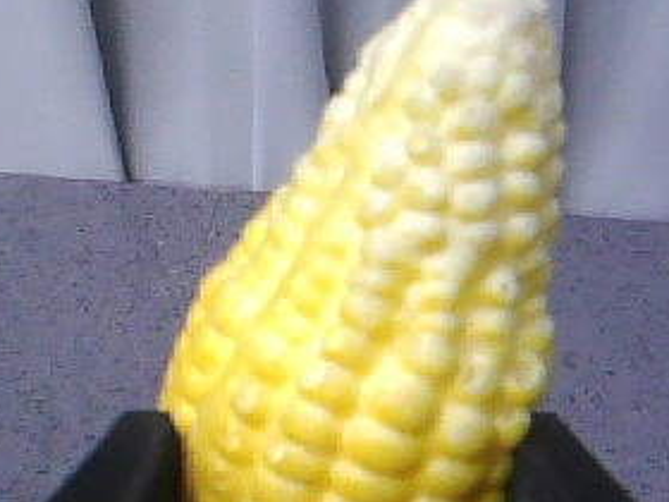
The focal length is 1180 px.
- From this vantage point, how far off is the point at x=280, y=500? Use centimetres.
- Approx. 10.5 cm
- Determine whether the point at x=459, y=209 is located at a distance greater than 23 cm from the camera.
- No
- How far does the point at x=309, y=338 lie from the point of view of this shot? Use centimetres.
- Approx. 10.4 cm
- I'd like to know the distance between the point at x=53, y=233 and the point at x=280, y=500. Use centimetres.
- Approx. 59.9 cm
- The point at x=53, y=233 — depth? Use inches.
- Approx. 26.9 in
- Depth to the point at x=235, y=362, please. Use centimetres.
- Approx. 10.9 cm
